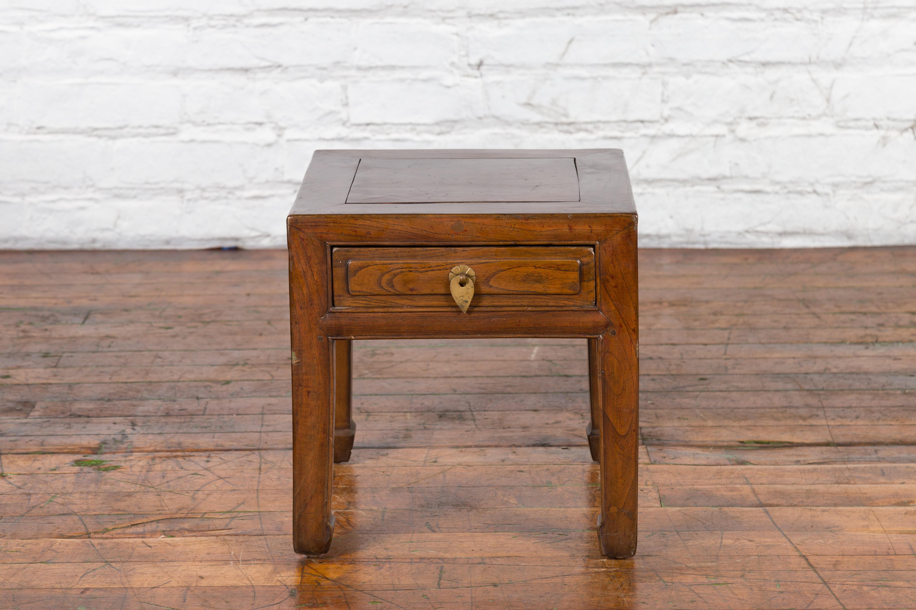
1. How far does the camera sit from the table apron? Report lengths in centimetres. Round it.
153
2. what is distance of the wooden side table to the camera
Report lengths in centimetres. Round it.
151
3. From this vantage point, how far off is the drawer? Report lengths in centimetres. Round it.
152
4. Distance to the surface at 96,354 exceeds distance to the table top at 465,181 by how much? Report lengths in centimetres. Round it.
58
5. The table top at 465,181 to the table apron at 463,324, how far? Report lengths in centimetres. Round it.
18
